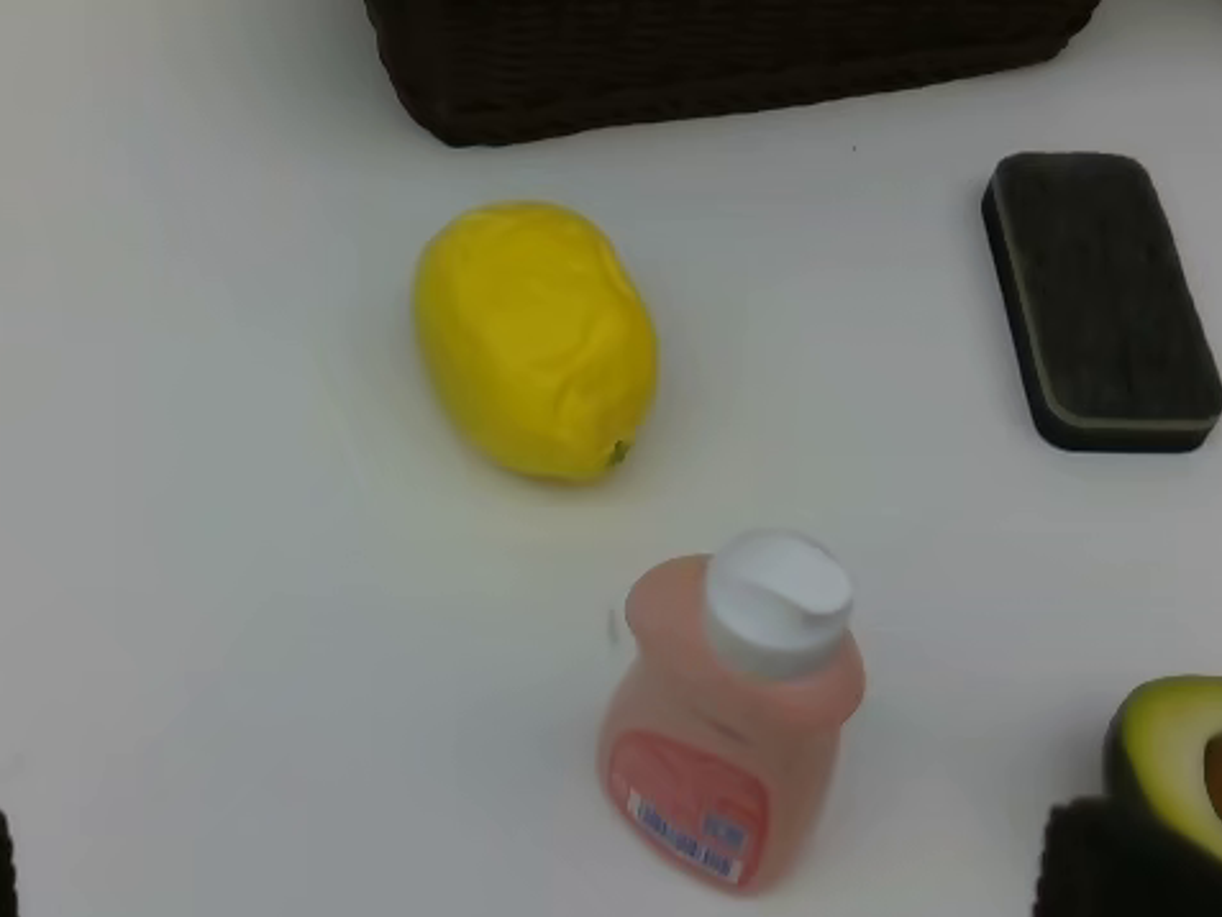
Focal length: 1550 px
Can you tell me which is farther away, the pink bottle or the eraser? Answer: eraser
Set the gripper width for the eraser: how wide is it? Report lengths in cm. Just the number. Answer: 5.5
